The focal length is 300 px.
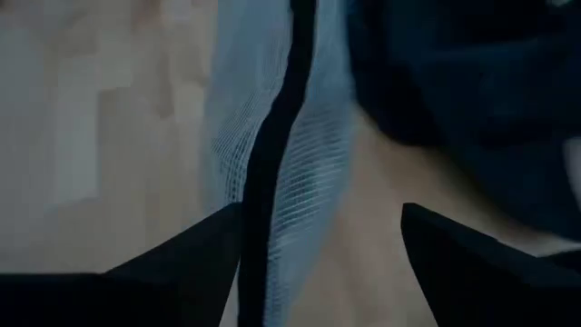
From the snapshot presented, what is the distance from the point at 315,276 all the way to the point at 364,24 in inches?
11.96

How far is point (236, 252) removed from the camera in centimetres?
10.2

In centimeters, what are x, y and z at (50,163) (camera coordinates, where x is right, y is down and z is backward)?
(-25.2, -0.1, -30.2)

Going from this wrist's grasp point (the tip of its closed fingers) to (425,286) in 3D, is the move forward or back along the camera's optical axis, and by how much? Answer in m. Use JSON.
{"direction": "back", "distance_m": 0.022}

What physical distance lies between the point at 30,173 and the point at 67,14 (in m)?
0.239

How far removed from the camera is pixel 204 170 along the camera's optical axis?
0.317 m

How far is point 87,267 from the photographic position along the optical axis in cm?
26.2

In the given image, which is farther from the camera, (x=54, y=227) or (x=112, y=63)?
(x=112, y=63)

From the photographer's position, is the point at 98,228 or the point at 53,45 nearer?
the point at 98,228

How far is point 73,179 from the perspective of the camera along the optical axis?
297 millimetres

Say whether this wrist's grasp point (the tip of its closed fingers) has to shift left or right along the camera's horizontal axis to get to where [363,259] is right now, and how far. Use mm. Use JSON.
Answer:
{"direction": "right", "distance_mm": 59}

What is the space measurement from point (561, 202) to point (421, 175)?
0.150m

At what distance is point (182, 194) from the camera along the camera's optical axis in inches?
11.91

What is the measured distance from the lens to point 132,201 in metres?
0.294

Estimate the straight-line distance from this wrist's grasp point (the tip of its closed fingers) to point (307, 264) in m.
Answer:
0.192

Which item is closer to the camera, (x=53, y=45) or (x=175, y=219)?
(x=175, y=219)

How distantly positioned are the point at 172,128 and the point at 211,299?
29.5 centimetres

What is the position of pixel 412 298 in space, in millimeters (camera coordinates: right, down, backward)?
(113, 127, -279)

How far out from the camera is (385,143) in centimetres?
35.6

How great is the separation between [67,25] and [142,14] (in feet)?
0.309

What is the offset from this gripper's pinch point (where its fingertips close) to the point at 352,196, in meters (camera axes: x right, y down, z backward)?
(0.054, 0.016, -0.212)

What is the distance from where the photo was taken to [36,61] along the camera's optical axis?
0.357 meters

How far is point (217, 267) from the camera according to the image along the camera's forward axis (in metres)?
0.079

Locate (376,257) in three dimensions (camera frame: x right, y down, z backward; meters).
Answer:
(0.082, 0.093, -0.294)
